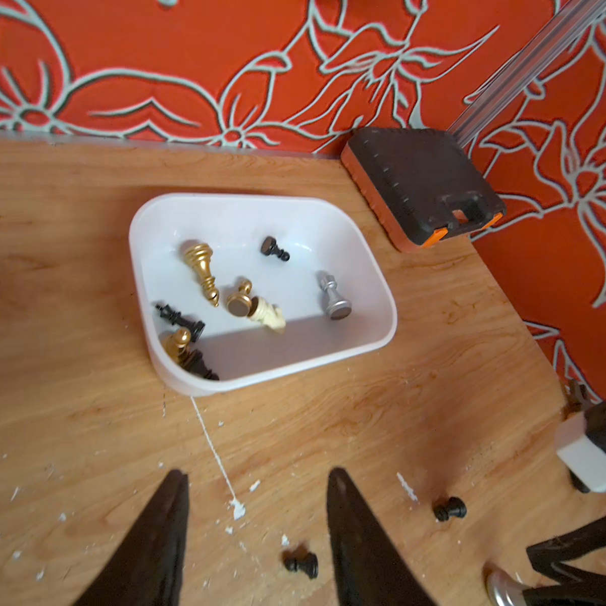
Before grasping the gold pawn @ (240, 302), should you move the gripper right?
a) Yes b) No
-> b)
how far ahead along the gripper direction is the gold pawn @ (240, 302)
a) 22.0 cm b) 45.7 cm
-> a)
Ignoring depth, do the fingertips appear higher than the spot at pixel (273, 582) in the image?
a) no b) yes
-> b)
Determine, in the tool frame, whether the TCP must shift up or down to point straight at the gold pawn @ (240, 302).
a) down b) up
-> a)
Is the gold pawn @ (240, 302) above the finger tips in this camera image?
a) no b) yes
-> b)
